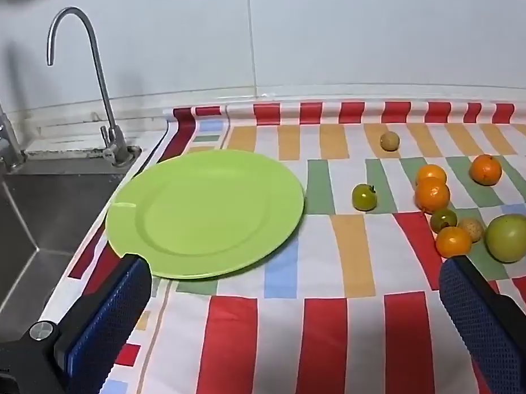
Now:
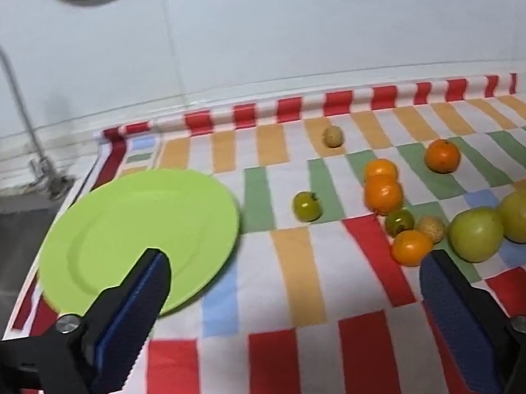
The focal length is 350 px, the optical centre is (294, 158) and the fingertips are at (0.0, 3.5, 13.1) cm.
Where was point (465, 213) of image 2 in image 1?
[502, 218]
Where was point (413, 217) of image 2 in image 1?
[456, 216]
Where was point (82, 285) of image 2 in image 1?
[148, 242]
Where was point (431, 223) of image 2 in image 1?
[472, 223]
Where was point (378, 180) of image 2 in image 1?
[428, 182]
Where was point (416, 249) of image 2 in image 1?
[457, 243]
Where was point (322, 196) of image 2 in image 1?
[378, 191]
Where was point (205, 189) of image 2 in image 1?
[271, 172]
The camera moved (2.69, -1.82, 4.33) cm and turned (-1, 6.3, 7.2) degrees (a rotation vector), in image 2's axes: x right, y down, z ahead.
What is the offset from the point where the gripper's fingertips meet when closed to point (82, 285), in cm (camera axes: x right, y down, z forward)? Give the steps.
Match in image 1: (148, 242)
Lens distortion: too large to triangulate
Depth by eye ≈ 26.9 cm
Right of the camera ≈ -20.0 cm
Down from the camera ≈ 12.0 cm
Offset = (right, down, depth) − fingertips = (-20.0, 12.0, 26.9) − (0.0, 3.5, 13.1) = (-20.0, 8.5, 13.8) cm
Is that point where the fingertips would close? no
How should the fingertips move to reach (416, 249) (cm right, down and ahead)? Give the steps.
Match in image 1: (457, 243)
Lens distortion: large, but it mostly cancels out here
Without the rotation = (457, 243) rotated by (1, -6.3, -7.2) degrees = (420, 215)
Disparity in y = 215 − 249 = -34 px
Pixels from centre = 215 − 158 = 57 px
Depth = (focal length × move down − pixels from centre × move ahead) ÷ disparity = (350 × (-1.82) − 57 × 4.33) ÷ (-34) = (-637 − 246.81) ÷ (-34) = -883.81 ÷ (-34) = 26.0 cm
Right of the camera ≈ 9.6 cm
Down from the camera ≈ 7.3 cm
Offset = (right, down, depth) − fingertips = (9.6, 7.3, 26.0) − (0.0, 3.5, 13.1) = (9.6, 3.8, 12.9) cm
Is that point where the fingertips would close? no
